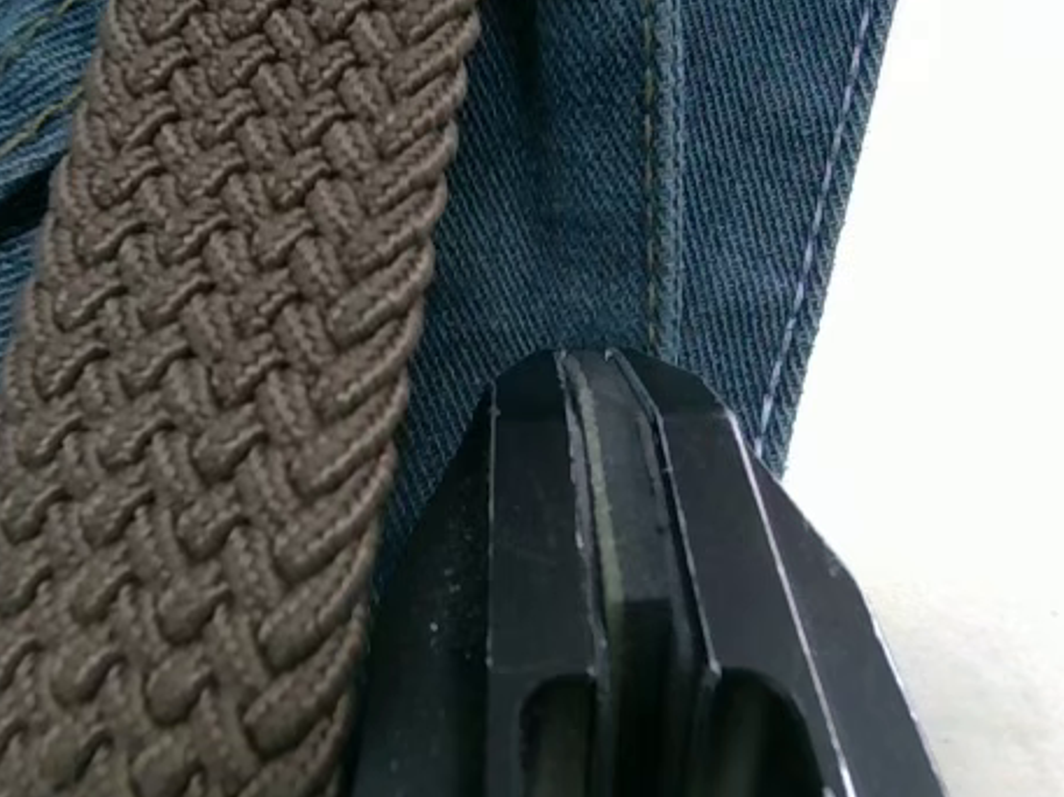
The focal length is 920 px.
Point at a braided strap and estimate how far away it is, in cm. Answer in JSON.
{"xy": [154, 646], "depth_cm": 5.9}
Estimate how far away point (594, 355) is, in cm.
8.1
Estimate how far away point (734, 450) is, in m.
0.068
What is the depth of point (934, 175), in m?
0.099
